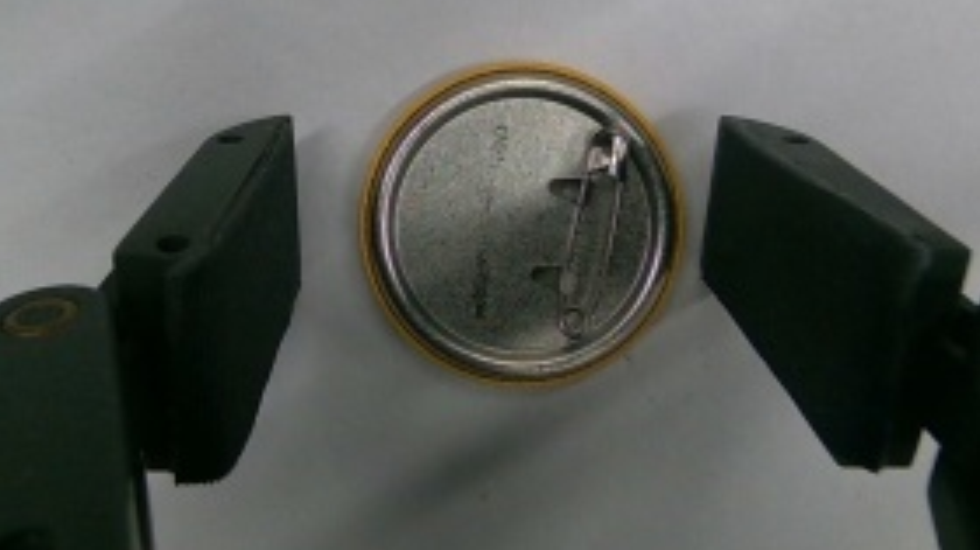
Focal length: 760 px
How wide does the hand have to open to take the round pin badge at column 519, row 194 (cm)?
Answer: 4.4 centimetres
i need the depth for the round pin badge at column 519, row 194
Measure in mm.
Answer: 105 millimetres
